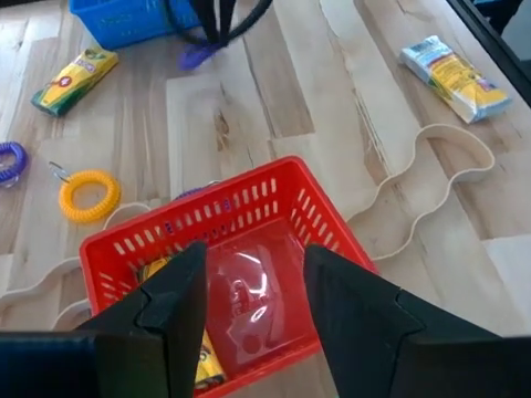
Question: Length of the yellow packet near (x=445, y=71) (longest side)? Answer in a sentence.
Answer: The span of the yellow packet near (x=445, y=71) along its longest direction is 94 mm.

